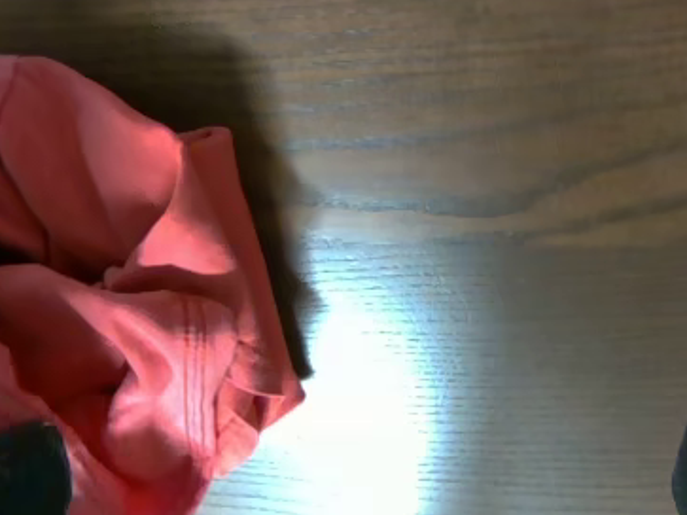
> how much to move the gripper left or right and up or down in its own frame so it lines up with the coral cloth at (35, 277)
13.6 centimetres to the left / 4.2 centimetres down
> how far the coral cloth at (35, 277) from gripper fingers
20.5 centimetres
